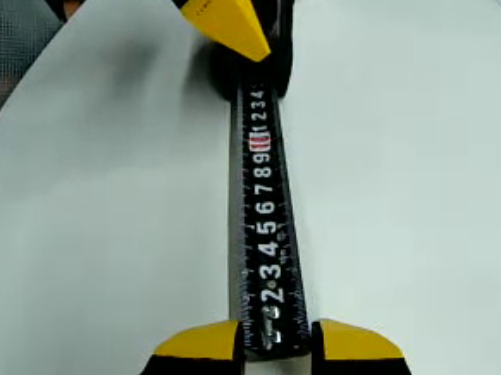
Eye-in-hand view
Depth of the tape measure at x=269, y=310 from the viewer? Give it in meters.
0.115m from the camera.
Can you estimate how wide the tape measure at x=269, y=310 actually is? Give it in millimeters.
About 24mm, judging by the image.
